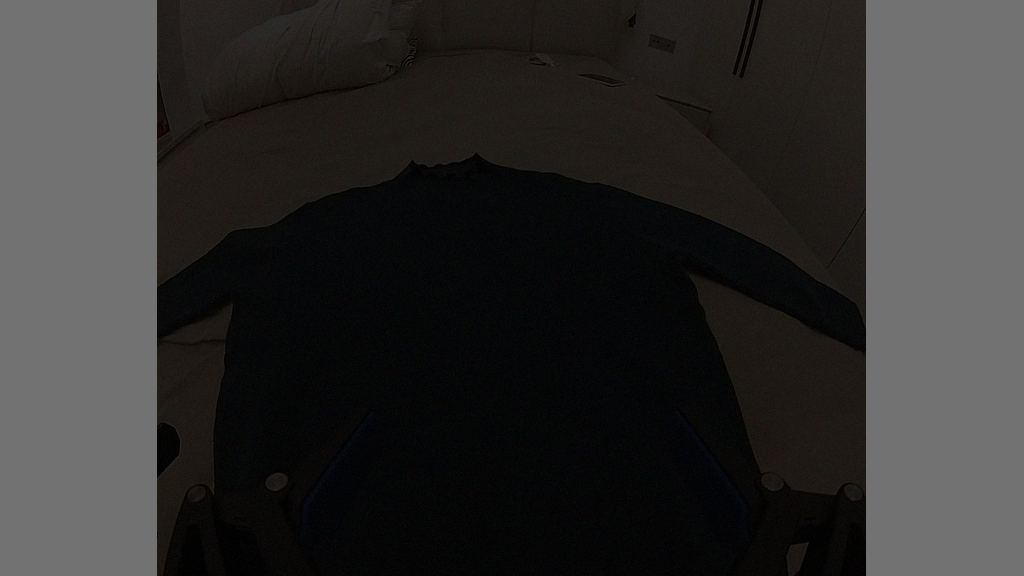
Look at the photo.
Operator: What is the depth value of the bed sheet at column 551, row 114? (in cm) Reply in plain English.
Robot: From the lens, the bed sheet at column 551, row 114 is about 69.4 cm away.
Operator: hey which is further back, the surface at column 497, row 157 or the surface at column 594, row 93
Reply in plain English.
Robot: Measured from the camera, the farther of the surface at column 497, row 157 and the surface at column 594, row 93 is the surface at column 594, row 93.
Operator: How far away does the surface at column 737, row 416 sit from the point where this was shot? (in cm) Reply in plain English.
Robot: Relative to the camera, the surface at column 737, row 416 sits at a depth of 22.3 cm.
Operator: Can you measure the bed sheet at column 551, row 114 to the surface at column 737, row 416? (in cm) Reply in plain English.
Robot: The actual distance between the bed sheet at column 551, row 114 and the surface at column 737, row 416 is close to 69.0 cm.
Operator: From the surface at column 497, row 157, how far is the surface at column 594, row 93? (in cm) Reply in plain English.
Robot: Measured in 3D, the distance from the surface at column 497, row 157 to the surface at column 594, row 93 is 60.2 cm.
